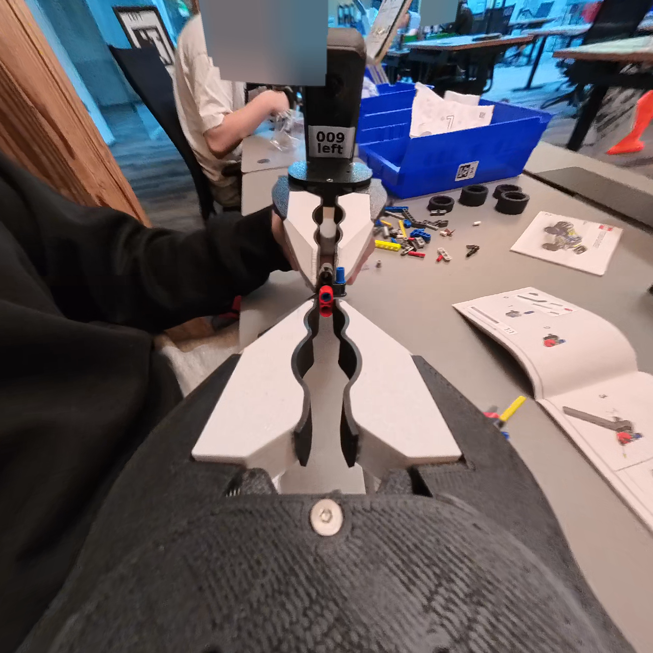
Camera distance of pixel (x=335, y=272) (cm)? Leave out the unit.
15.2
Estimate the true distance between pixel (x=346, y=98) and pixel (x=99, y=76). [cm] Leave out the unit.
581.0
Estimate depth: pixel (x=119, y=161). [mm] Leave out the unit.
3576
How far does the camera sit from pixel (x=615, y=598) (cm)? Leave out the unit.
15.4
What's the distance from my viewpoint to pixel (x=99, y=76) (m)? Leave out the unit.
3.796
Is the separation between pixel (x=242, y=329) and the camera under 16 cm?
No
